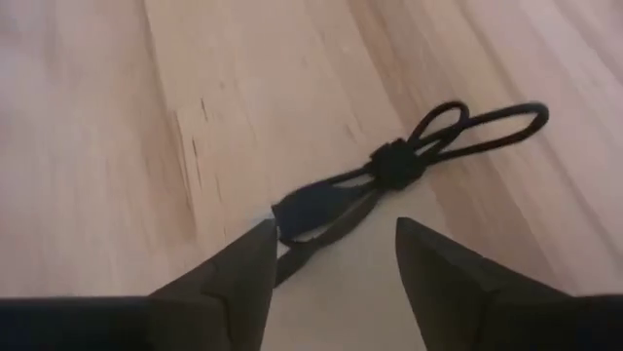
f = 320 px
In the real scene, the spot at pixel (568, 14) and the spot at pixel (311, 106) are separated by 12.4 cm, point to point.
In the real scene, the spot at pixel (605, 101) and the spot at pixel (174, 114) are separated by 20.3 cm, point to point.
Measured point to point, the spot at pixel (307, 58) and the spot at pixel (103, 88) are 12.7 cm apart.
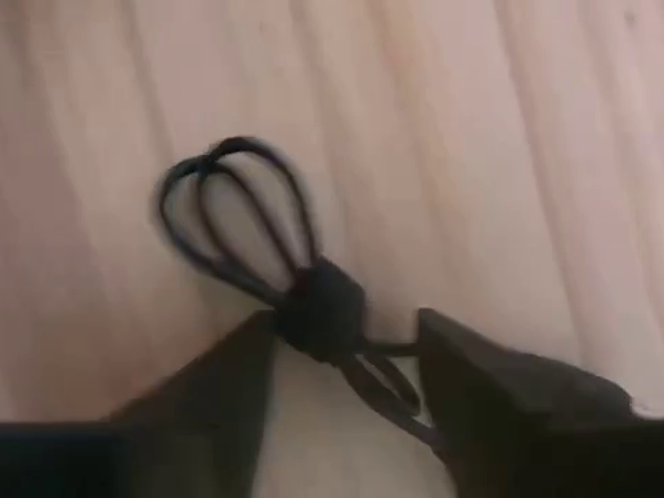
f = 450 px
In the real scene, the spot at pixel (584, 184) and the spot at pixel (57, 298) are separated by 13.4 cm, point to point.
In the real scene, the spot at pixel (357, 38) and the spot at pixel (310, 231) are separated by 4.9 cm, point to point.
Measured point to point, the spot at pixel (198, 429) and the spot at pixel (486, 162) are 9.5 cm apart.
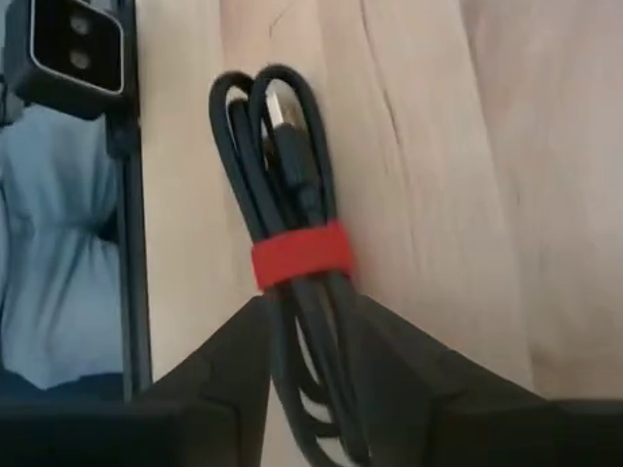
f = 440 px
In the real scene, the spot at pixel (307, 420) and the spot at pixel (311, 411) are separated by 1.1 cm, point to point.
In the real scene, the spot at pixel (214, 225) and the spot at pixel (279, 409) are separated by 7.4 cm, point to point.
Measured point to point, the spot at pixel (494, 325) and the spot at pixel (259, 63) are 12.5 cm apart.
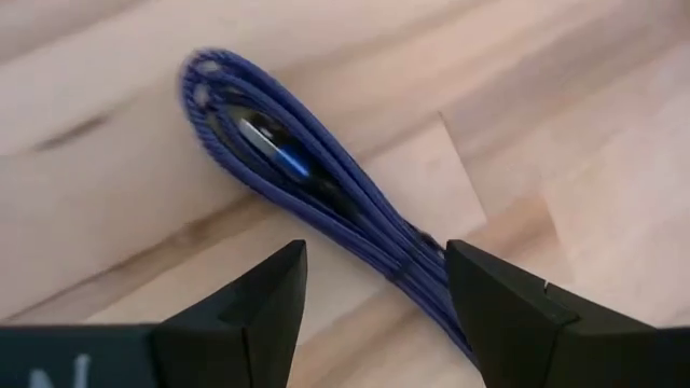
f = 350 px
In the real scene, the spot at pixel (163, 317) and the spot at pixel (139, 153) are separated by 5.0 cm, point to point.
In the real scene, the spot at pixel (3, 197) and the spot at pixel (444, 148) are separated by 13.1 cm, point to point.
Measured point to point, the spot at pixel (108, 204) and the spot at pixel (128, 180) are 0.9 cm apart.
